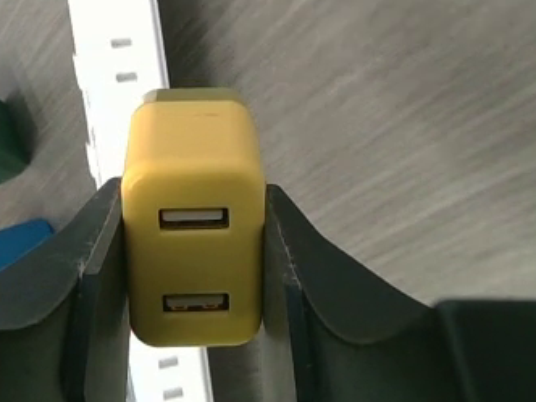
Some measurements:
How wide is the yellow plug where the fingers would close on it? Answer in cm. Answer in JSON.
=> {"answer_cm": 2.6}
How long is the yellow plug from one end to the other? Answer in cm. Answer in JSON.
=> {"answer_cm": 5.5}
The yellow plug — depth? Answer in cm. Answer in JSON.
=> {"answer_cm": 11.8}
